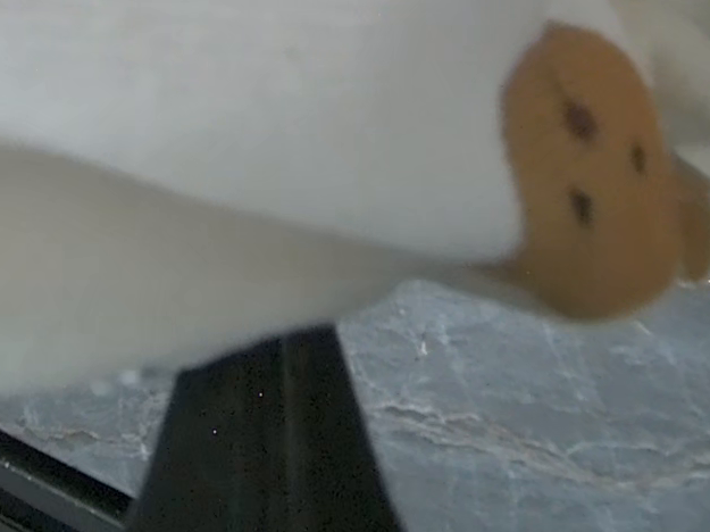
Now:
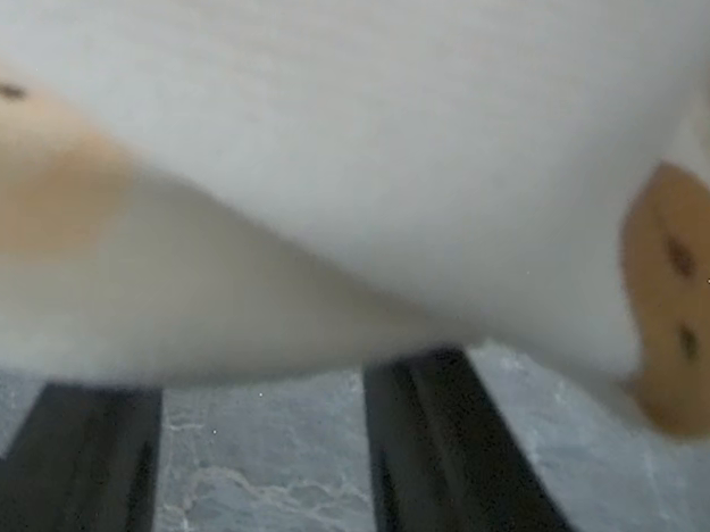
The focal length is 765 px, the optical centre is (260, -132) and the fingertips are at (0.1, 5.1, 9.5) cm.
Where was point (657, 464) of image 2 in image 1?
[555, 330]
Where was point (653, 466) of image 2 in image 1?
[552, 332]
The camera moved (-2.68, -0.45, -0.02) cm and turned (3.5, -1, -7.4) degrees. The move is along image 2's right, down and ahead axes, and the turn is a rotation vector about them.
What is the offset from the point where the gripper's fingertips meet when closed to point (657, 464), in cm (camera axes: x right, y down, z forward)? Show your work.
Match in image 1: (555, 330)
Lens distortion: small
With the camera's turn undone = (555, 330) rotated by (-3.5, 1, 7.4) degrees = (515, 437)
Parallax in x = 515 − 657 = -142 px
Pixels from centre = 515 − 260 = 255 px
Depth = (focal length × move right − pixels from centre × move ahead) ÷ parallax = (765 × (-2.68) − 255 × (-0.02)) ÷ (-142) = (-2050.2 − (-5.1)) ÷ (-142) = -2045.1 ÷ (-142) = 14.4 cm
Right of the camera ≈ 7.5 cm
Down from the camera ≈ 10.5 cm
Offset = (right, down, depth) − fingertips = (7.5, 10.5, 14.4) − (0.1, 5.1, 9.5) = (7.4, 5.4, 4.9) cm
If I closed now, would that point be between the fingertips? no
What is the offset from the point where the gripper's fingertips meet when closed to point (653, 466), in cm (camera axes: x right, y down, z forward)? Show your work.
Match in image 1: (552, 332)
Lens distortion: small
With the camera's turn undone = (552, 332) rotated by (-3.5, 1, 7.4) degrees = (512, 439)
Parallax in x = 512 − 653 = -141 px
Pixels from centre = 512 − 260 = 252 px
Depth = (focal length × move right − pixels from centre × move ahead) ÷ parallax = (765 × (-2.68) − 252 × (-0.02)) ÷ (-141) = (-2050.2 − (-5.04)) ÷ (-141) = -2045.16 ÷ (-141) = 14.5 cm
Right of the camera ≈ 7.5 cm
Down from the camera ≈ 10.6 cm
Offset = (right, down, depth) − fingertips = (7.5, 10.6, 14.5) − (0.1, 5.1, 9.5) = (7.4, 5.5, 5.0) cm
If I closed now, would that point be between the fingertips? no
